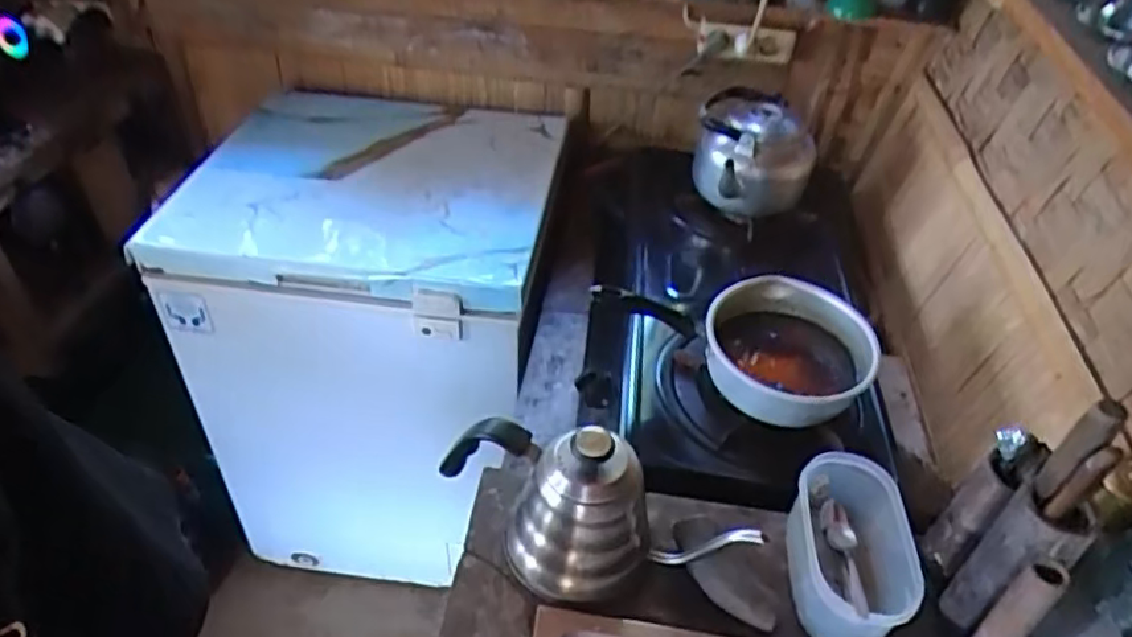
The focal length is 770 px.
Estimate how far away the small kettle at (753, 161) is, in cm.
121.5
